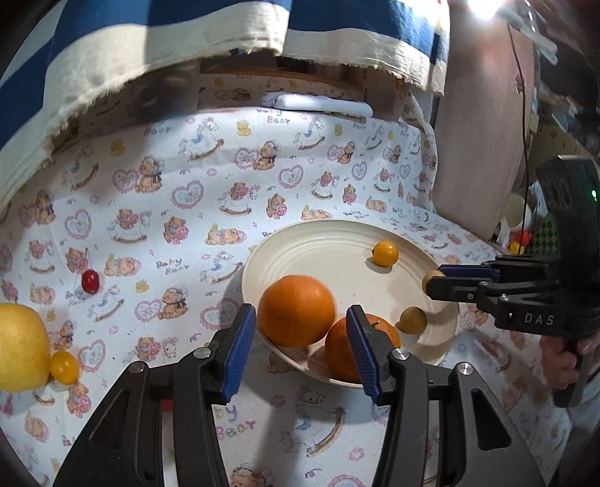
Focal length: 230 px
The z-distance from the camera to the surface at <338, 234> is 10.4 in.
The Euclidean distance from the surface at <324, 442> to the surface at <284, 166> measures 11.0 in.
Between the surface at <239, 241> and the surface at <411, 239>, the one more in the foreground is the surface at <239, 241>.
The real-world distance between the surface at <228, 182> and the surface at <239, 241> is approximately 2.7 in.
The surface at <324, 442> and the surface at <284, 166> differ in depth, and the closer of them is the surface at <324, 442>.
